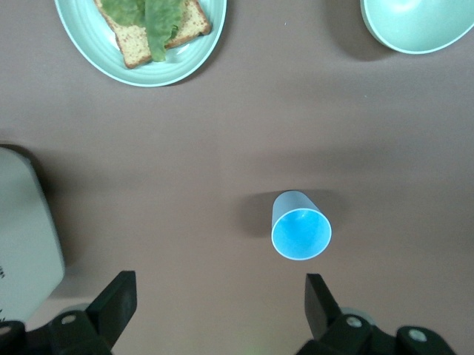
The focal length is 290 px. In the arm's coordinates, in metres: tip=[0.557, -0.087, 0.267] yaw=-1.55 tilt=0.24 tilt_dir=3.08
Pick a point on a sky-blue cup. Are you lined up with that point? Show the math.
Sky-blue cup: at (301, 232)
Spot straight below the gripper: (235, 163)
Gap right in the image ≈ 0.096 m
Gap up in the image ≈ -0.099 m
Image right, in the arm's axes = (cos(yaw), sin(yaw)) = (cos(-1.55), sin(-1.55)) = (0.021, -1.000)
Image up, in the arm's axes = (-sin(yaw), cos(yaw)) = (1.000, 0.021)
Move = gap right * image right + gap up * image up = 0.096 * (0.021, -1.000) + (-0.099) * (1.000, 0.021) = (-0.097, -0.098) m
New position = tip + move = (0.557, -0.087) + (-0.097, -0.098) = (0.460, -0.185) m
Distance to move = sqrt((-0.097)^2 + (-0.098)^2) = 0.138 m
Lined up (within 0.02 m)? 0.138 >= 0.02, so no
